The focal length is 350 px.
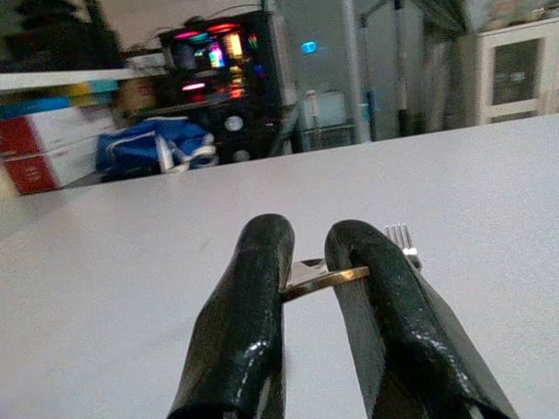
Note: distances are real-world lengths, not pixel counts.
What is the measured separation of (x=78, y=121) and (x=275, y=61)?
2.193ft

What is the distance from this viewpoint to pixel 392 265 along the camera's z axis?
72mm

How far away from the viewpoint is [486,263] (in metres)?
0.307

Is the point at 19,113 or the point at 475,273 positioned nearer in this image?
the point at 475,273

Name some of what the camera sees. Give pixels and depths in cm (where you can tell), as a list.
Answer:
- spoon [321,278]: 7.3 cm
- fork [400,237]

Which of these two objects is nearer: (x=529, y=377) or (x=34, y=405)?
(x=529, y=377)

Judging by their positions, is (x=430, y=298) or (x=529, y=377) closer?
(x=430, y=298)

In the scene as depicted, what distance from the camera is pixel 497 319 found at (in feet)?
0.813

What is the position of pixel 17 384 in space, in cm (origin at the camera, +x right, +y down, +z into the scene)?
(-20.4, 13.7, 27.5)

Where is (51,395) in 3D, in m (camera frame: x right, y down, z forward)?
(-0.167, 0.137, 0.257)

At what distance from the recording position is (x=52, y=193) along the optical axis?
888 mm

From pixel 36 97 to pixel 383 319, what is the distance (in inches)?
47.93

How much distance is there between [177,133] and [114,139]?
0.161 meters

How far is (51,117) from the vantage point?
95.4cm

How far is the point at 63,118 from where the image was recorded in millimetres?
991

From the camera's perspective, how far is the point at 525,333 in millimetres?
233

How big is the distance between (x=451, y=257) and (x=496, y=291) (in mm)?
56

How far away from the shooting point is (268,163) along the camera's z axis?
77.5 cm
